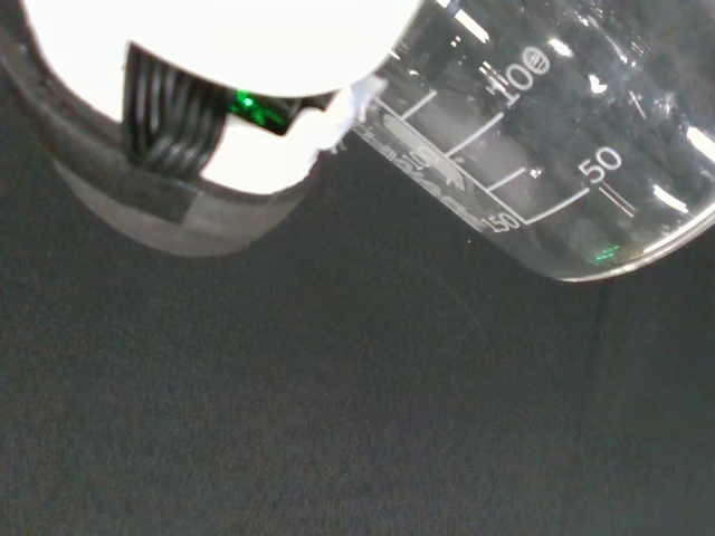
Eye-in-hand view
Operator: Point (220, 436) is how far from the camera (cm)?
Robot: ~25.7 centimetres
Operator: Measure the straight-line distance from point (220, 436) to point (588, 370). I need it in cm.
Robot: ~18.0 centimetres
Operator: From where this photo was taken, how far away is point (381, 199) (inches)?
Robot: ~11.1 inches
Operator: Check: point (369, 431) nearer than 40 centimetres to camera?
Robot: Yes
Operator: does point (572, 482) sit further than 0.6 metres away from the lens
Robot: No
